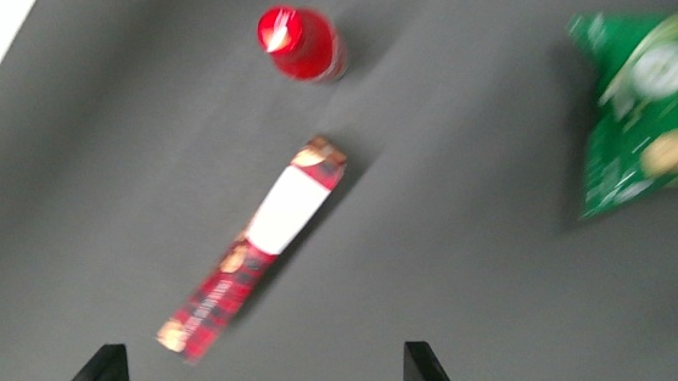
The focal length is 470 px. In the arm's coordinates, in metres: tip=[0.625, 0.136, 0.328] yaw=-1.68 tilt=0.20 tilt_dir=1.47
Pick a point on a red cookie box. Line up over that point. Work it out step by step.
Red cookie box: pixel (257, 247)
Spot straight below the gripper: (345, 193)
Gap right in the image ~ -0.077 m
Gap up in the image ~ -0.045 m
Image right, in the arm's axes = (cos(yaw), sin(yaw)) = (cos(-1.68), sin(-1.68)) = (-0.109, -0.994)
Image up, in the arm's axes = (-sin(yaw), cos(yaw)) = (0.994, -0.109)
Move = gap right * image right + gap up * image up = -0.077 * (-0.109, -0.994) + (-0.045) * (0.994, -0.109) = (-0.036, 0.081) m
Target = tip + move = (0.625, 0.136) + (-0.036, 0.081) = (0.589, 0.217) m
Length of the move = sqrt((-0.036)**2 + 0.081**2) = 0.089 m
Lined up before the move (within 0.02 m)? 0.089 >= 0.02, so no
